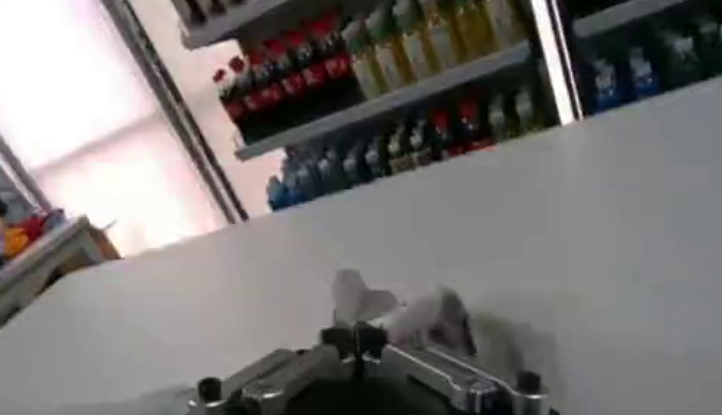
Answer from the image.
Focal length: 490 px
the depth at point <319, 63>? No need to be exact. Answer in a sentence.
Point <319, 63> sits about 135cm away.
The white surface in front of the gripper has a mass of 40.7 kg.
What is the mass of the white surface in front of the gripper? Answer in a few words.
40.7 kg
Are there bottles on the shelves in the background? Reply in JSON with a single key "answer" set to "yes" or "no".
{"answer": "yes"}
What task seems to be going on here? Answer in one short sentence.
A gripper seems to be handling a crumpled, pale item on a white surface.
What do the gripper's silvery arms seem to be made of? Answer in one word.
Metal
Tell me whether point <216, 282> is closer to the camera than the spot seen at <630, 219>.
No.
